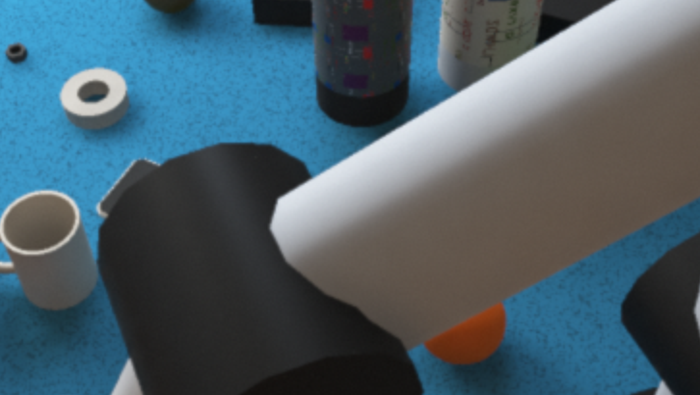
**Question:** How much farther from the viewer is the mug located at <41, 230> than point <421, 212>? I need it in cm.
**Answer:** about 50.6 cm

**Question:** point <357, 12> or point <272, 251> nearer to camera
**Answer:** point <272, 251>

**Question:** Point <103, 228> — depth? I need it in cm.
**Answer:** about 46.7 cm

